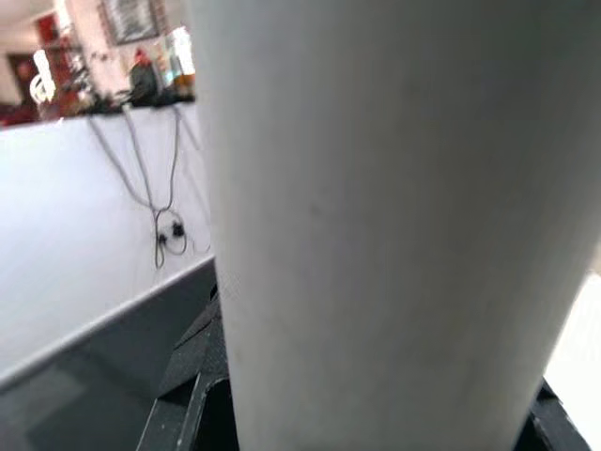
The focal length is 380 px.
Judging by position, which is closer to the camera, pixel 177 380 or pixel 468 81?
pixel 468 81

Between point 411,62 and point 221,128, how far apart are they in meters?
0.025

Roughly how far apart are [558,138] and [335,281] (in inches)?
1.21

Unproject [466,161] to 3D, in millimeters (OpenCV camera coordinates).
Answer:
(19, -7, 42)

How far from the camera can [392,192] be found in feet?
0.144

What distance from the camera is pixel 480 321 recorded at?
0.159 feet

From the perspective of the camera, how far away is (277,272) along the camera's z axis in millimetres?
51

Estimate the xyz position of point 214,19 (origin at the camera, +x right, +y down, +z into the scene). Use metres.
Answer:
(-0.011, -0.025, 0.047)

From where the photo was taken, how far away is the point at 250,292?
0.182ft

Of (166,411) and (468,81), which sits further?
(166,411)

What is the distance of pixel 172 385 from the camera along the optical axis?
66mm

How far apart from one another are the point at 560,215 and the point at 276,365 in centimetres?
4.3

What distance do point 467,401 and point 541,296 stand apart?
0.061 ft

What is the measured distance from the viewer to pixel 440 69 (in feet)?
0.130

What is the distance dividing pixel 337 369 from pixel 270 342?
1.0cm

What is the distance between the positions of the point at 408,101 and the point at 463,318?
0.028 meters

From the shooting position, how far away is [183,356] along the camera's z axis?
0.239 feet

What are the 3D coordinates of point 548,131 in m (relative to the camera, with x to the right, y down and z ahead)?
(0.028, -0.010, 0.042)

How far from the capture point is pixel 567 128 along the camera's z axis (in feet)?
0.141

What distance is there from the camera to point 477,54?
0.039 m
